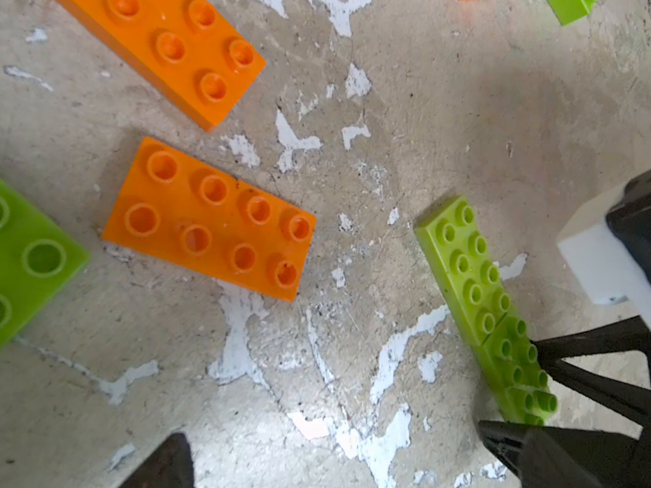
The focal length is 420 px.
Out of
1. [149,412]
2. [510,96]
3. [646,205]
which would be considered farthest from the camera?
[510,96]

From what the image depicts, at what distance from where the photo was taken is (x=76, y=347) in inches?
5.08

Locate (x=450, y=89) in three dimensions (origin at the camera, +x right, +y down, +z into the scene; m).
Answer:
(0.068, -0.078, 0.216)

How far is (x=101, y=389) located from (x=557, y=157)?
27.6 cm

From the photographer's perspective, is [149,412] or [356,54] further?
[356,54]

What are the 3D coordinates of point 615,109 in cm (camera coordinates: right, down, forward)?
(23.5, -10.2, 31.4)

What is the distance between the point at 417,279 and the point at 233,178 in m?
0.099

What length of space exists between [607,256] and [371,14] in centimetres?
14.0

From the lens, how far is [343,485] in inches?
6.79

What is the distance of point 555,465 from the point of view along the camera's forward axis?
8.0 centimetres

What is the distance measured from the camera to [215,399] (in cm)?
14.8

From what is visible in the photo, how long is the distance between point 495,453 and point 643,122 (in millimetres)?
311

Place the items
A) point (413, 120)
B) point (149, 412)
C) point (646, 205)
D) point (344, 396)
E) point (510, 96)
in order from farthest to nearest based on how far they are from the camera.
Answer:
point (510, 96) → point (413, 120) → point (344, 396) → point (149, 412) → point (646, 205)

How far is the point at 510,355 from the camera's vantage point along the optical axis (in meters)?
0.211

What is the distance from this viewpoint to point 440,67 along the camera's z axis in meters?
0.212

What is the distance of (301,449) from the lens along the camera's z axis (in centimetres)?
16.4

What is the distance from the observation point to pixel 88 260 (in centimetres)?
13.1

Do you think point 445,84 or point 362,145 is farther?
point 445,84

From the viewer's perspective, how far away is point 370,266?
184 mm

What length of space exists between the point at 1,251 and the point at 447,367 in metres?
0.178

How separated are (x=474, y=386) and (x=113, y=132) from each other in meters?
0.192

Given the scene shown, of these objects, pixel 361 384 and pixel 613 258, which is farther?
pixel 361 384

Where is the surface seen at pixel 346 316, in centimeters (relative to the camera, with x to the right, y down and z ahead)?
(1.0, 2.8, 17.6)
